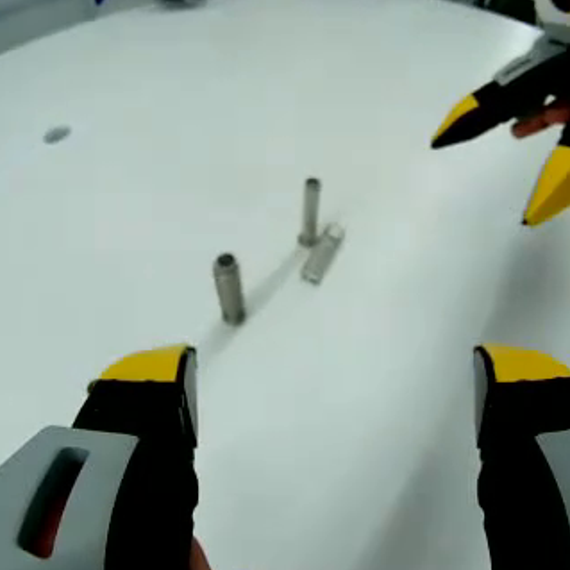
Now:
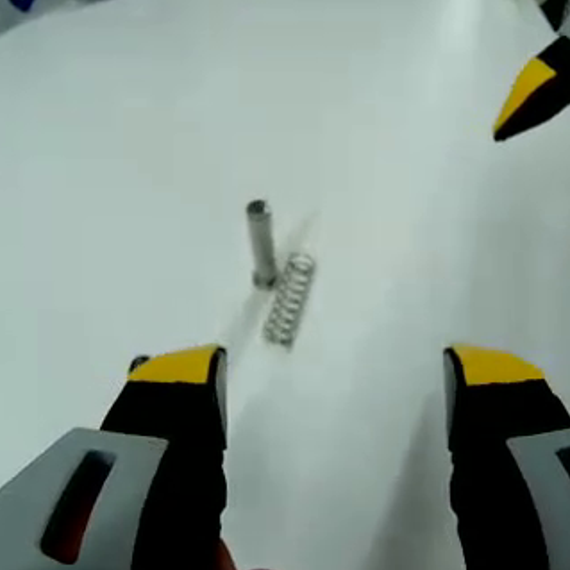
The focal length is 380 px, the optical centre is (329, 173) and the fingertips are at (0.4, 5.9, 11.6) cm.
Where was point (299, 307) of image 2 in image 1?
[327, 262]
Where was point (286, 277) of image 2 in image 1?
[320, 242]
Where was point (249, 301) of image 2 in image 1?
[291, 254]
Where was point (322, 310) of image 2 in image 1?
[346, 268]
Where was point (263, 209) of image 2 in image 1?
[317, 185]
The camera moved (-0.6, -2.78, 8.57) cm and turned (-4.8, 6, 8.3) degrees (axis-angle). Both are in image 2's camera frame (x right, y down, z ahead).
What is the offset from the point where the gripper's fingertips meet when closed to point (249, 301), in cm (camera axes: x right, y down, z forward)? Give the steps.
Same point in image 1: (291, 254)
Lens distortion: too large to triangulate
Depth by eye ≈ 19.4 cm
Right of the camera ≈ -4.3 cm
Down from the camera ≈ 6.9 cm
Offset = (right, down, depth) − fingertips = (-4.3, 6.9, 19.4) − (0.4, 5.9, 11.6) = (-4.7, 1.0, 7.8) cm
Would the fingertips close on that exact spot? no
